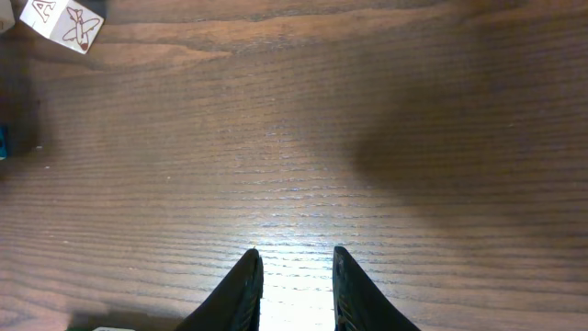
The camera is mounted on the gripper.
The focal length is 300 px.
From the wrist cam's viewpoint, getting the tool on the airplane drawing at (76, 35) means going up.
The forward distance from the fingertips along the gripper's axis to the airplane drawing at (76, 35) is 15.1 centimeters.
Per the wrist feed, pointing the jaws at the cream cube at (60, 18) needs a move up.
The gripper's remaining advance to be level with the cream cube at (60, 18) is 13.8 centimeters.
